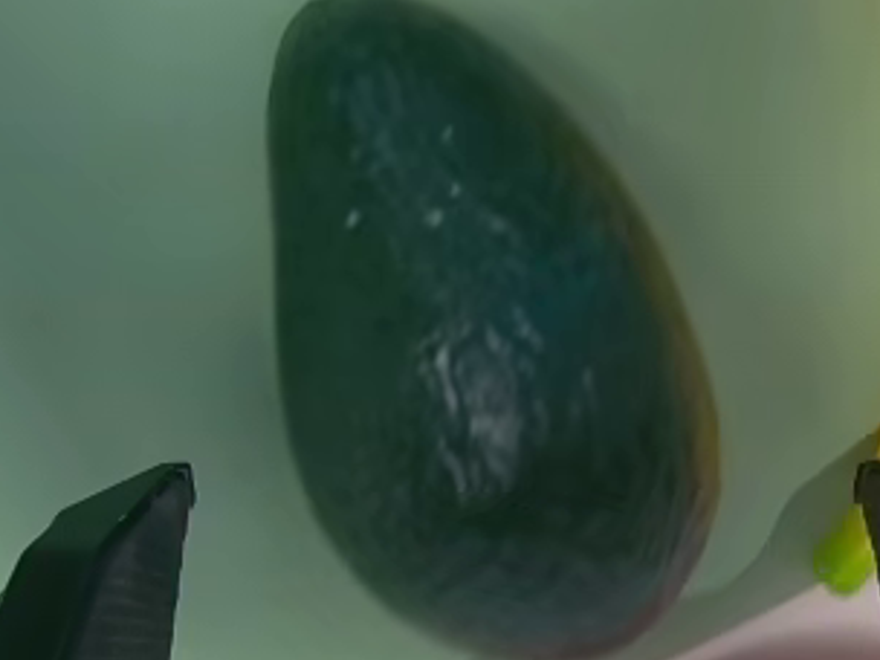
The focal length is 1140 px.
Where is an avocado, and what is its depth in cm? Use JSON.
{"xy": [479, 438], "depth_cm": 14.3}
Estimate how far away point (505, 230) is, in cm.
14.4
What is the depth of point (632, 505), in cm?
15.0
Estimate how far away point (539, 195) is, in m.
0.15
